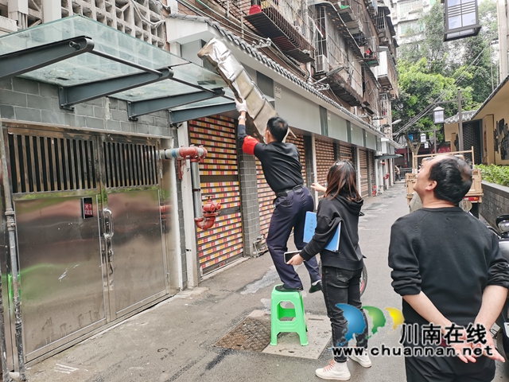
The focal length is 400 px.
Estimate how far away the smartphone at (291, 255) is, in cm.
292.0
